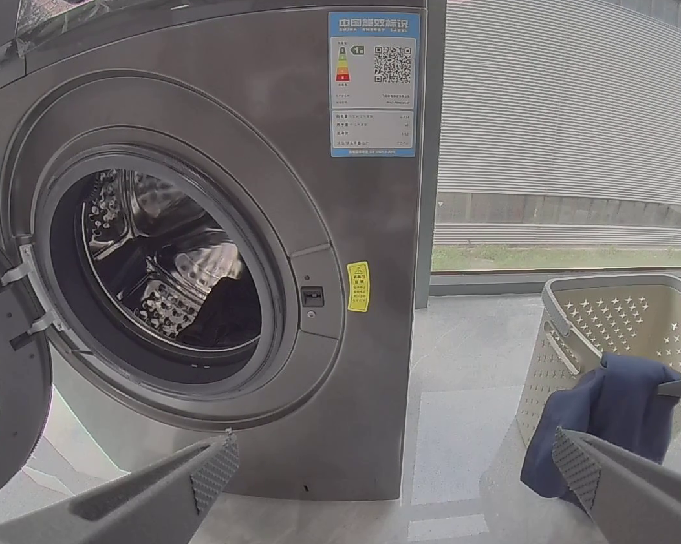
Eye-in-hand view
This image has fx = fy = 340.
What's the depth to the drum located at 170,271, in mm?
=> 693 millimetres
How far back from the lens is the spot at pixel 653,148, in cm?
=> 88.2 centimetres
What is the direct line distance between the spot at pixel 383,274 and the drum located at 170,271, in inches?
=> 22.1 inches
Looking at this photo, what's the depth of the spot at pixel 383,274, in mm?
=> 307 millimetres
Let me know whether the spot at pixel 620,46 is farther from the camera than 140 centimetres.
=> no
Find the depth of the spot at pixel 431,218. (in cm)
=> 94.5 centimetres
